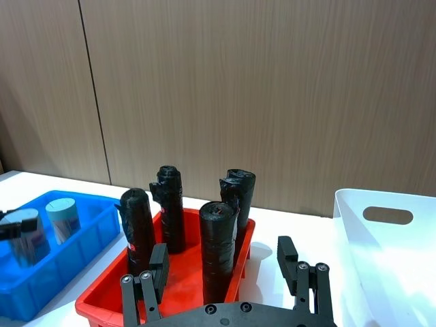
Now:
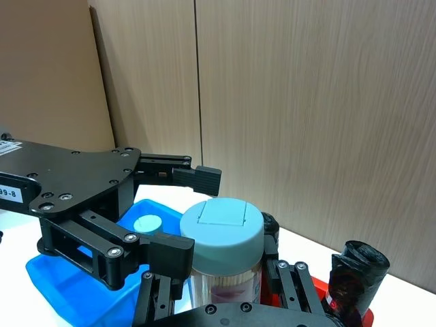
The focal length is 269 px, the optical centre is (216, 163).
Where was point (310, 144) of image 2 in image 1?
[197, 118]
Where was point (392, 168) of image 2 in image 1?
[255, 126]
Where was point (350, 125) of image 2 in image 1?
[223, 99]
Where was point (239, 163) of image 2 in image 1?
[141, 148]
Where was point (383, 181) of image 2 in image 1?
[252, 137]
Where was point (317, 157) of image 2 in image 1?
[204, 129]
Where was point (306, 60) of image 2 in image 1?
[184, 52]
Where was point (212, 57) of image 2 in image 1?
[103, 53]
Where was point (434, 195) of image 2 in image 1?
[282, 140]
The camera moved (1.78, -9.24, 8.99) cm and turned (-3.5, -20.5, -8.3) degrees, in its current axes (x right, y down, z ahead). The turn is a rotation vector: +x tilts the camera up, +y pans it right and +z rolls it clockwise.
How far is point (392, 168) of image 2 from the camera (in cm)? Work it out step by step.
Match in image 1: (255, 126)
Lens distortion: small
Without the rotation = (255, 126) rotated by (3.5, 20.5, 8.3) degrees = (372, 117)
Parallax in y = 117 - 168 = -51 px
Pixels from centre = 117 - 163 = -46 px
Depth = (focal length * move down - pixels from centre * move ahead) / parallax = (269 * (-9.24) - (-46) * 8.99) / (-51) = (-2485.56 - (-413.54)) / (-51) = -2072.02 / (-51) = 40.6 cm
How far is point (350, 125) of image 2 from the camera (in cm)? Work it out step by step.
Match in image 1: (223, 99)
Lens distortion: small
Without the rotation = (223, 99) rotated by (3.5, 20.5, 8.3) degrees = (337, 84)
Parallax in y = 84 - 125 = -41 px
Pixels from centre = 84 - 163 = -79 px
Depth = (focal length * move down - pixels from centre * move ahead) / parallax = (269 * (-9.24) - (-79) * 8.99) / (-41) = (-2485.56 - (-710.21)) / (-41) = -1775.35 / (-41) = 43.3 cm
